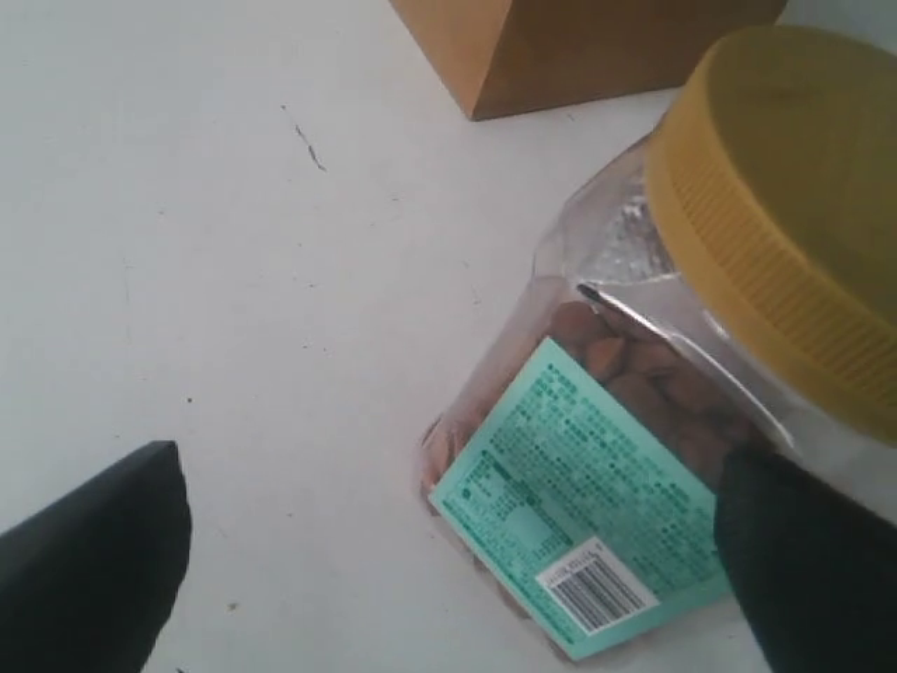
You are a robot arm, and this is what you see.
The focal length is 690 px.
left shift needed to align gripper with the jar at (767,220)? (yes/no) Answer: no
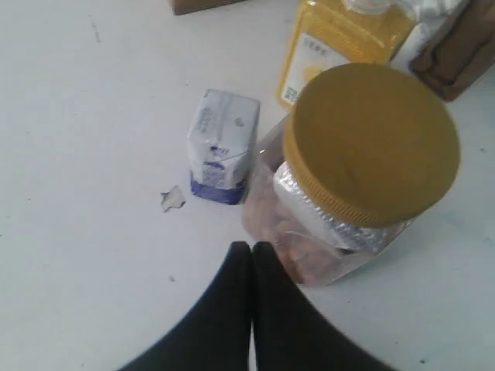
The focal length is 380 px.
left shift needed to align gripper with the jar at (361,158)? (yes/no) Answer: no
